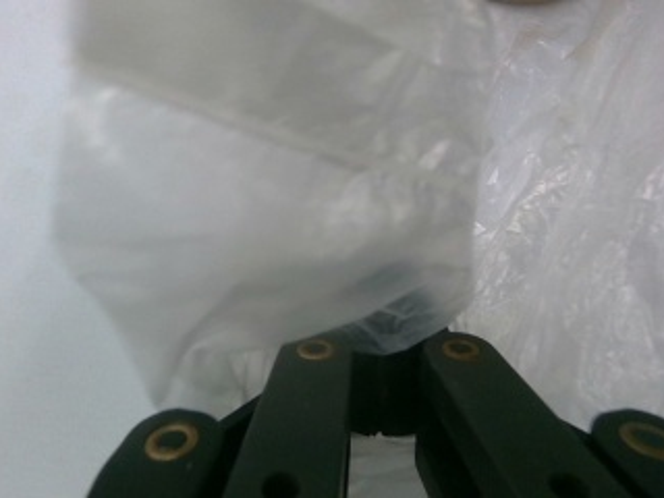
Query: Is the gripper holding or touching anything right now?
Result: Yes, it seems to be pinching the edge of a clear, bag-like piece of plastic.
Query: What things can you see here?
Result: Crinkled see-through plastic, a dark gripper with brass-coloured rings, a pale surface, and a bit of something brownish at the top edge.
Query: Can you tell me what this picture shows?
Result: A dark gripper pinches a piece of clear, bag-like plastic above a pale surface, with more crinkled plastic lying to the right.
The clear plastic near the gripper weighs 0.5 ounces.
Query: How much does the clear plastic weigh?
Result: 0.5 ounces
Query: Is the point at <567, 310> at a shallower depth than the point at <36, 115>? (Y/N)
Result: Y
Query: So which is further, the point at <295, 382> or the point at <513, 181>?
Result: The point at <513, 181>
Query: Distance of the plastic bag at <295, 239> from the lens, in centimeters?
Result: Approximately 11.7 centimetres
